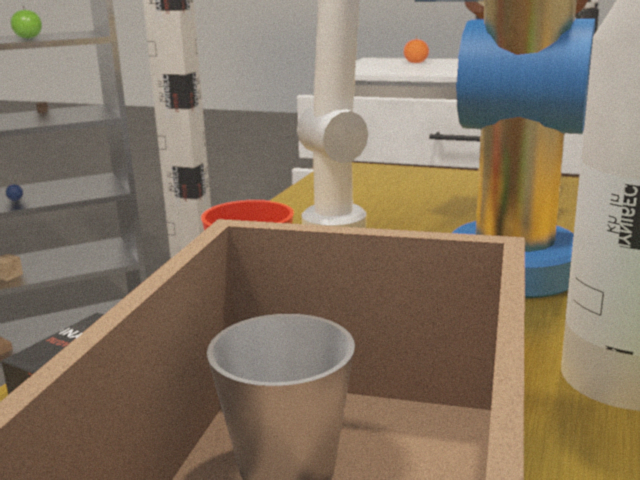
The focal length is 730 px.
Query: I'd like to know how much farther the surface at (554, 317) is than the cup seen at (283, 412) from where the camera is.
Result: 23.1 centimetres
Query: Compute the depth of the surface at (183, 72) in camera coordinates.
Result: 188.7 centimetres
Query: 70 centimetres: is the surface at (614, 330) farther than that from the camera? (Y/N)
Result: N
Query: What's the depth of the surface at (259, 116) in this frame?
Result: 504.8 centimetres
Query: Please tell me the depth of the surface at (192, 227) as seen from the camera.
Result: 204.1 centimetres
